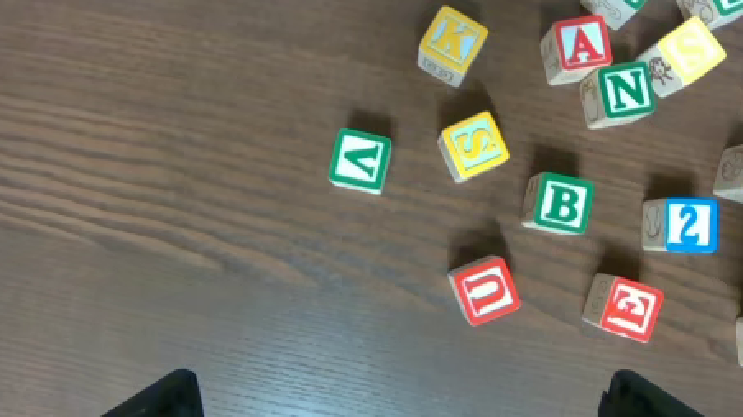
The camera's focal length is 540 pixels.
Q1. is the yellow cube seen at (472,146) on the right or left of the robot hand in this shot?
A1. Right

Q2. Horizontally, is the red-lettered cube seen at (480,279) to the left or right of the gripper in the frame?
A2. Right

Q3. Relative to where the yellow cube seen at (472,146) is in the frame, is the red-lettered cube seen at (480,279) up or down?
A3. Down

